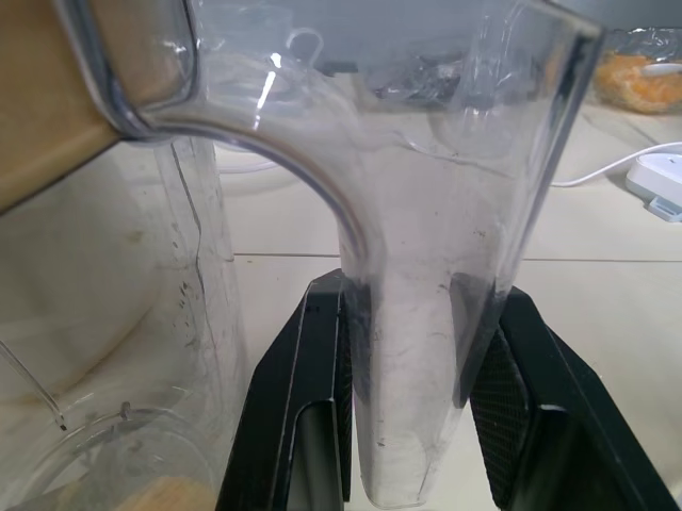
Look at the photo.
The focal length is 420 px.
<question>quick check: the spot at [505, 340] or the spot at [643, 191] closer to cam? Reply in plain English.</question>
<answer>The spot at [505, 340] is in front.</answer>
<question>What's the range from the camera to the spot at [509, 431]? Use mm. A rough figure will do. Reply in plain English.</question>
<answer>63 mm from the camera.</answer>
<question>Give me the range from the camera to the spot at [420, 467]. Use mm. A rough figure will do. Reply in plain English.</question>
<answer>Looks like 93 mm.</answer>
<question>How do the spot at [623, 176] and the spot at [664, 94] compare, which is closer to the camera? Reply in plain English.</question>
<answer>It's the spot at [623, 176].</answer>
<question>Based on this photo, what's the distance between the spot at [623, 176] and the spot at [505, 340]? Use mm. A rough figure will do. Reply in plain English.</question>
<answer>About 379 mm, straight-line.</answer>
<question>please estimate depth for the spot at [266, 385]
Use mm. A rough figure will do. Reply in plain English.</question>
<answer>Its depth is about 61 mm.</answer>
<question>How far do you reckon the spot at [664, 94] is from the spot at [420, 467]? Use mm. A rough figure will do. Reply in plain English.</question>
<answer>I get 575 mm.</answer>
